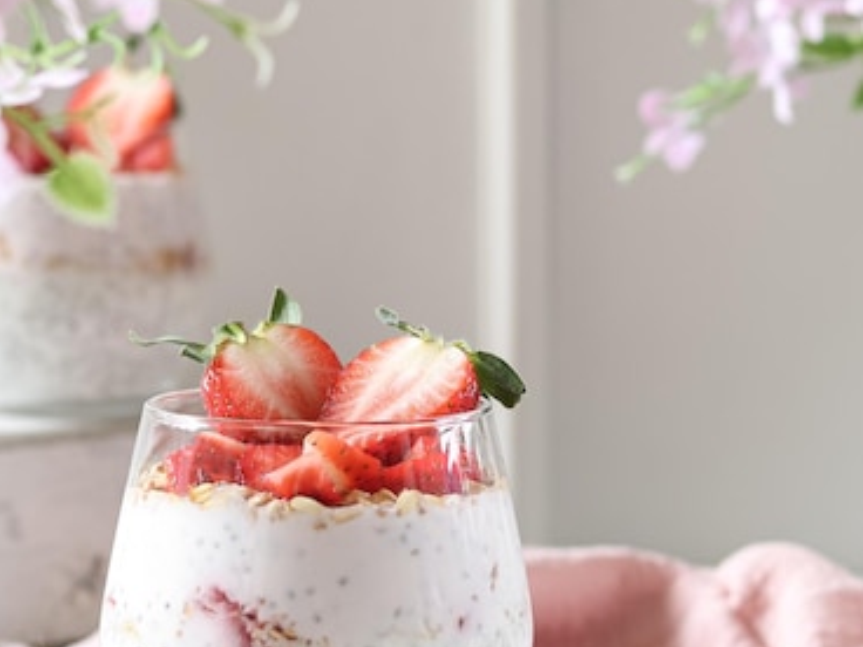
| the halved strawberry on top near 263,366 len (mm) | 43 |
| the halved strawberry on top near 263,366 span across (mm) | 27 |
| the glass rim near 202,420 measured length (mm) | 75 |
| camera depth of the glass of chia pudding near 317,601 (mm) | 805 |
